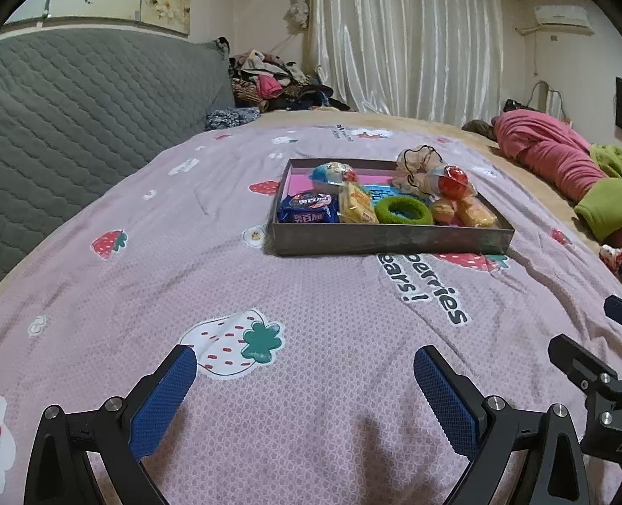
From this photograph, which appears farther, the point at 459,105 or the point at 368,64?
the point at 459,105

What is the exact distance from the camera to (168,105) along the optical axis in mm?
794

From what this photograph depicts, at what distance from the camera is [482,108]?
2226 millimetres

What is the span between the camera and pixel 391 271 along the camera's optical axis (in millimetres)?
252

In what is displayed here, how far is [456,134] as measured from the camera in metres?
1.10

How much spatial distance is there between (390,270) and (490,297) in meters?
0.10

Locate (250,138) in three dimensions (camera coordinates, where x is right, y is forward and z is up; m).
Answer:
(-0.173, 0.696, 0.332)

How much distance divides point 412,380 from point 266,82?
1896mm

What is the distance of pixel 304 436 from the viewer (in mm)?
118

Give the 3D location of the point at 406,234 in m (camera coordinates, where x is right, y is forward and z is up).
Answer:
(0.102, 0.268, 0.020)

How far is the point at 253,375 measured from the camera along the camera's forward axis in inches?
5.95

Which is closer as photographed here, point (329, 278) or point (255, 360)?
point (255, 360)

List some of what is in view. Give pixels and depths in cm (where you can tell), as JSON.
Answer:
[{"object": "blue snack packet", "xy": [310, 208], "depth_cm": 30.0}, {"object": "grey quilted headboard", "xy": [57, 117]}, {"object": "yellow wrapped snack", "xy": [356, 204], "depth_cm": 28.4}, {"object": "beige scrunchie", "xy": [418, 161], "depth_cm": 39.6}, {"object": "green fuzzy ring", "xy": [403, 211]}, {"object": "shallow grey box tray", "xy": [388, 240], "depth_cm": 27.3}]

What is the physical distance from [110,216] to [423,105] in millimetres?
2846

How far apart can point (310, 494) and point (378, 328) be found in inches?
4.99

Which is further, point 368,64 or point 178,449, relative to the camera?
point 368,64

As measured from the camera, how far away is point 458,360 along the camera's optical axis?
0.500 feet

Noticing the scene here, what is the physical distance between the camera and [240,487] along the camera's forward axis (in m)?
0.09
